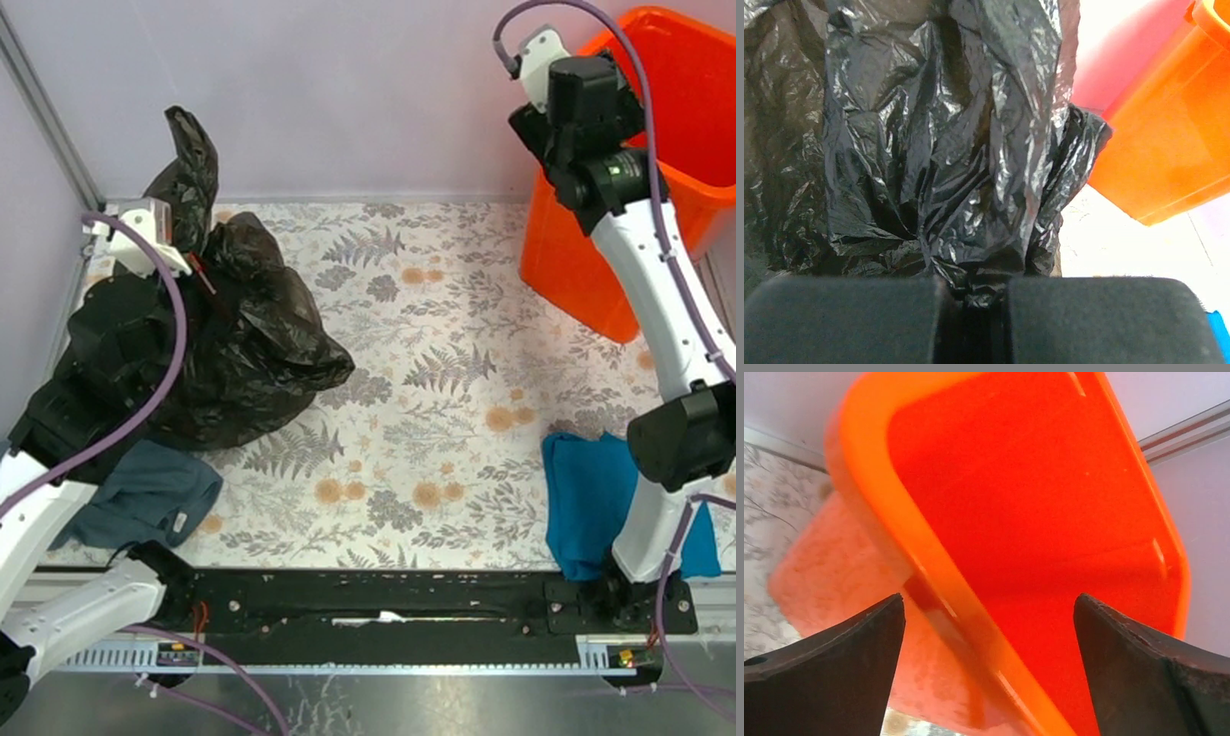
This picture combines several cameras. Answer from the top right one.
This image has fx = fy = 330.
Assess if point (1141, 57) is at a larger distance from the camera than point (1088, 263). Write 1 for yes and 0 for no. 1
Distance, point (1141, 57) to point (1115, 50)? 0.08 metres.
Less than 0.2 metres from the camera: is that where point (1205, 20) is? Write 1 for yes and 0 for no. 0
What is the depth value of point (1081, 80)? 0.79 metres.
